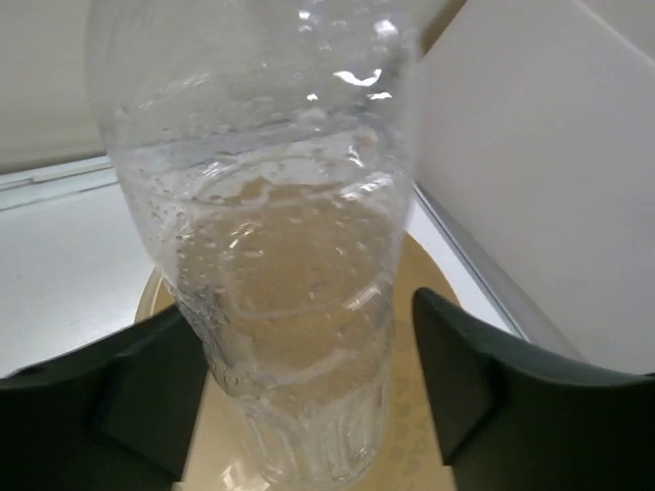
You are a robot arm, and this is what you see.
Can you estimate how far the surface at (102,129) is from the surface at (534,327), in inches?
32.1 in
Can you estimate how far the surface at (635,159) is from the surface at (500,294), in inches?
12.9 in
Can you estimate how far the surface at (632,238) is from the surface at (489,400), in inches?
30.2 in
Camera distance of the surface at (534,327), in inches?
31.7 in
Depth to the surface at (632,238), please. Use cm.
67.1 cm
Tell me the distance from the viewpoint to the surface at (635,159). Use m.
0.638 m
